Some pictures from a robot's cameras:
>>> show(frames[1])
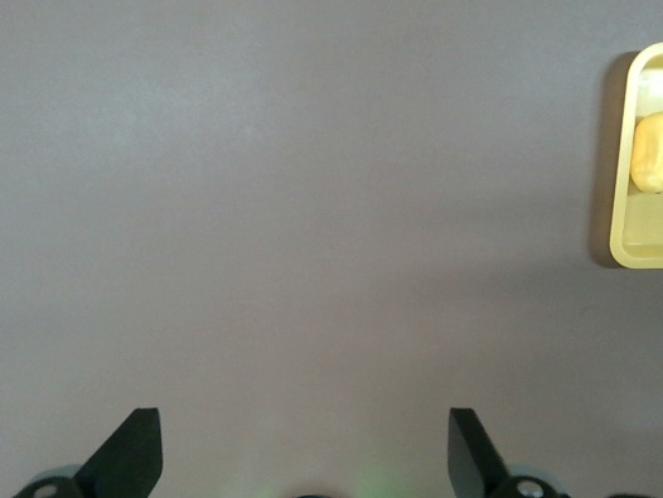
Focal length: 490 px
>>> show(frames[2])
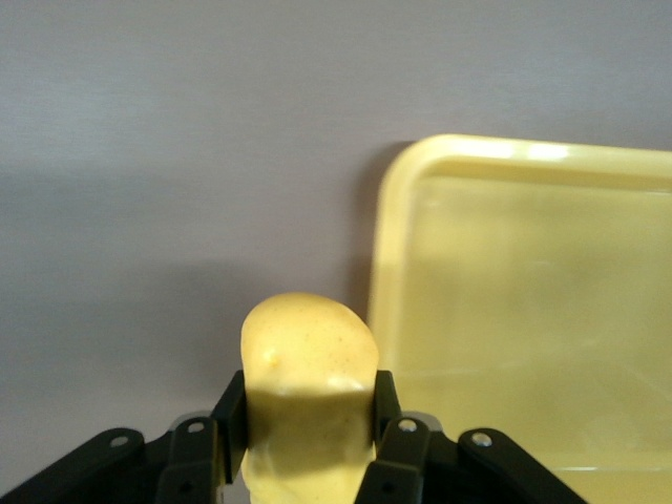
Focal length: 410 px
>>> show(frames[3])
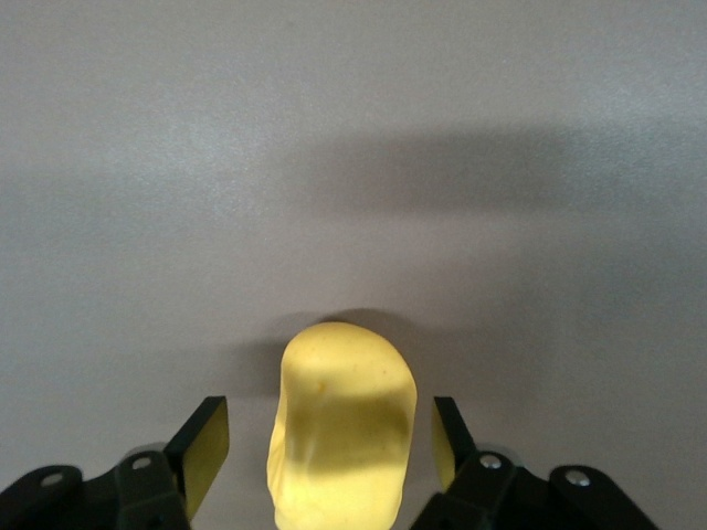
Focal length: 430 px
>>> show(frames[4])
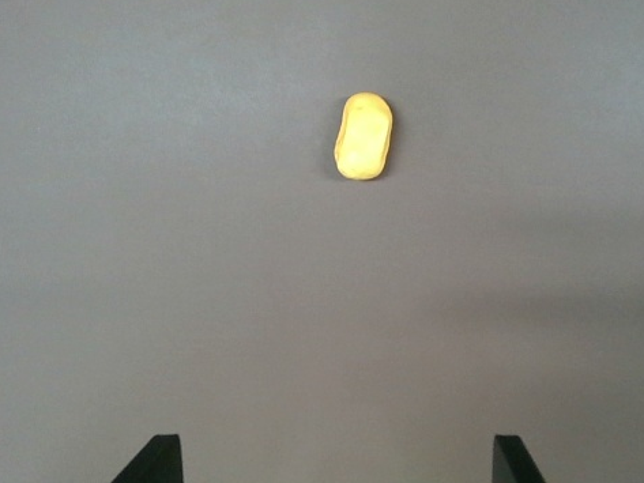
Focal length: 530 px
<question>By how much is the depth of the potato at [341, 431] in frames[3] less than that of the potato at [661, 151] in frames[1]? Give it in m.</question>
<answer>0.41 m</answer>
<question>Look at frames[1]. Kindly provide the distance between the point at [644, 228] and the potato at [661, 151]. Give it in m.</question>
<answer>0.11 m</answer>
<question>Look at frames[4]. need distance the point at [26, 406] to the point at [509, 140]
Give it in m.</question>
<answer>0.73 m</answer>
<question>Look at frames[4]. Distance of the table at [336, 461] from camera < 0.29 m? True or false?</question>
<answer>false</answer>
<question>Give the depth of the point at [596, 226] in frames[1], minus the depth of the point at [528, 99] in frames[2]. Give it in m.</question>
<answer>0.37 m</answer>
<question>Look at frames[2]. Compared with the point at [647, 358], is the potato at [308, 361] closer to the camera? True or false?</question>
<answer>true</answer>
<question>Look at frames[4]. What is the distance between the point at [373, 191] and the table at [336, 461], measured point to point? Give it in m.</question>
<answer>0.37 m</answer>
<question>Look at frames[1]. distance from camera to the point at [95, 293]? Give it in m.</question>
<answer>0.66 m</answer>
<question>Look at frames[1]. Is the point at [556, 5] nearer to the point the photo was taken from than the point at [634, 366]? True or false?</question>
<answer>true</answer>
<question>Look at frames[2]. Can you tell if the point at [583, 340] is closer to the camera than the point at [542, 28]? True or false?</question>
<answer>false</answer>
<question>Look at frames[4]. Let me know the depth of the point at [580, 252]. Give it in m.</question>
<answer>0.60 m</answer>
